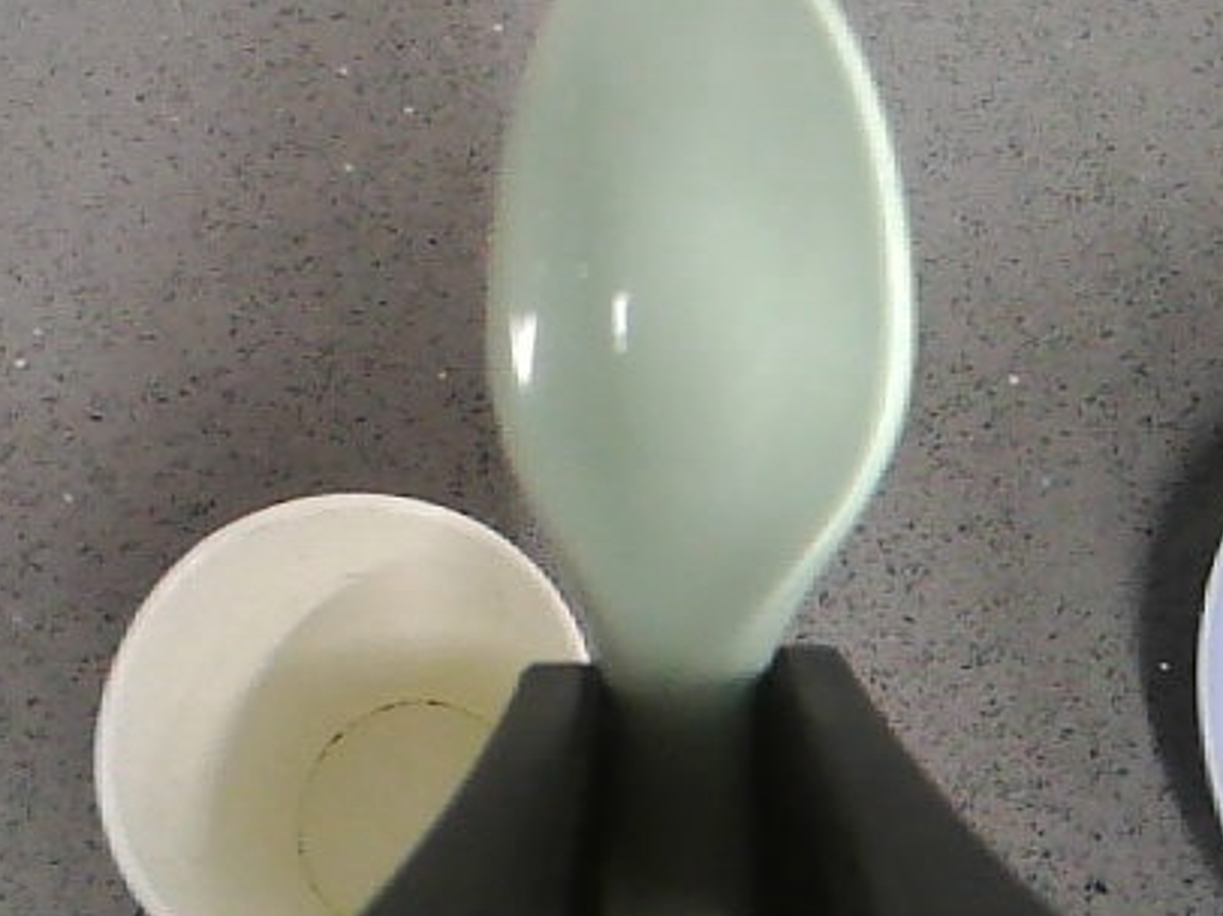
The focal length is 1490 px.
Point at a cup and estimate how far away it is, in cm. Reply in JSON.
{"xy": [308, 685], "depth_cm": 34.8}
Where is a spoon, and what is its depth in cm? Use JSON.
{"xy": [697, 293], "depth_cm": 11.8}
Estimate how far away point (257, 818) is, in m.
0.337
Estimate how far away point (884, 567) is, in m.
0.416
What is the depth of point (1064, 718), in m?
0.401
